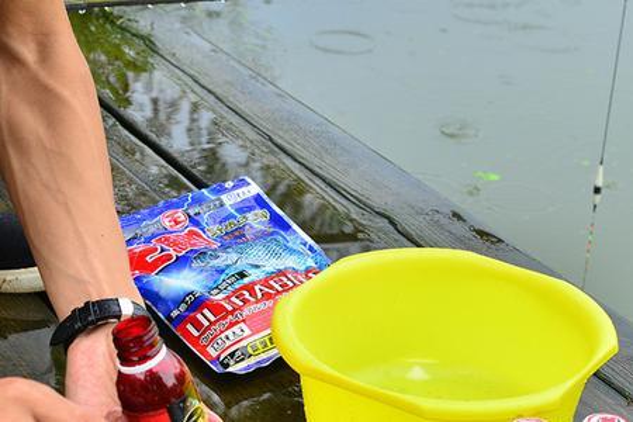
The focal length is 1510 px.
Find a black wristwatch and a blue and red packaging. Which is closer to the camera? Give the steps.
Black wristwatch: at (94, 318), depth ≈ 103.4 cm
Blue and red packaging: at (220, 269), depth ≈ 120.4 cm
Compare the depths: 103.4 < 120.4
Closer: black wristwatch
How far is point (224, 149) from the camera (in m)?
1.467
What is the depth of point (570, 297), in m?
1.005
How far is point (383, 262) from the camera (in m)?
1.044
